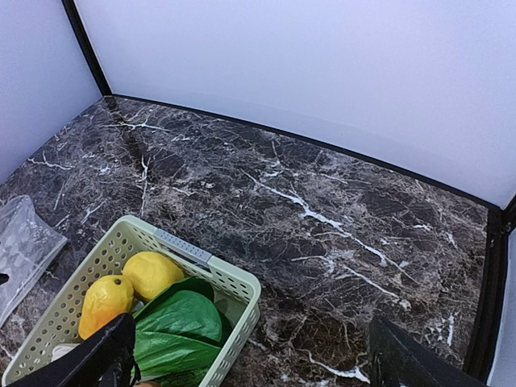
Only counting the approach direction, the food at (110, 297) is forward of the fingertip plane by 12.0 centimetres.
Only counting the approach direction, the basket at (237, 288) is forward of the fingertip plane by 14.7 centimetres.
The sideways correction needed to align the end effector with the basket at (237, 288) is 1.5 centimetres to the left.
The food at (110, 297) lies to the gripper's left.
